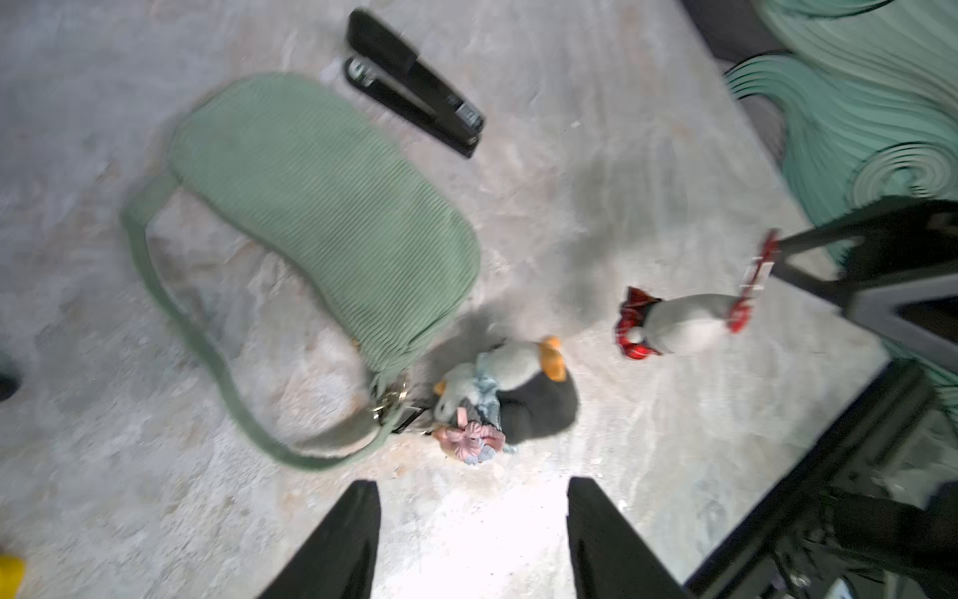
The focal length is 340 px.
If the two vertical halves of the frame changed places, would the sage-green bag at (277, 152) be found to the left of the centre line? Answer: no
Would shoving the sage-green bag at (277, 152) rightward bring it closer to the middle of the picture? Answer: yes
